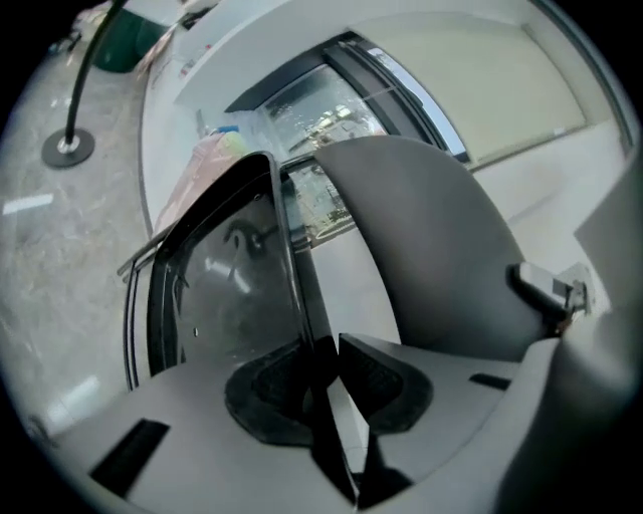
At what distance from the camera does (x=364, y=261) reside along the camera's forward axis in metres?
0.254

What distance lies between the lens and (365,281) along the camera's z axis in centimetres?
26.1

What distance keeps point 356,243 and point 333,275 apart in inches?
2.81

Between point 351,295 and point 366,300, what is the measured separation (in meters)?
0.030

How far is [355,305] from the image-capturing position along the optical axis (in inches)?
10.88

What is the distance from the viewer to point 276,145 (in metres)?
0.572

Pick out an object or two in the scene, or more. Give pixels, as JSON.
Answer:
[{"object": "curved backrest", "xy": [423, 241]}]

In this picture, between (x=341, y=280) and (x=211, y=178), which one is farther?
(x=211, y=178)

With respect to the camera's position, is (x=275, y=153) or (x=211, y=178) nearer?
(x=211, y=178)

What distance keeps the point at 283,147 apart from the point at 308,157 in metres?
0.522

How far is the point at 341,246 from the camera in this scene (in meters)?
0.257

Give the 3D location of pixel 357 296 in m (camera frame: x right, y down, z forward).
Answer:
(0.060, 0.073, 0.272)

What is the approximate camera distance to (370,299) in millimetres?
267

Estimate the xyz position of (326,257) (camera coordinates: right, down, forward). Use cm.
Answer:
(0.2, 0.0, 26.8)

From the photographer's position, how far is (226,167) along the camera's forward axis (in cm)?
31.4

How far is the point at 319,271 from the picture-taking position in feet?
0.906

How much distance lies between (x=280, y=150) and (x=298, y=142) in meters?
0.089
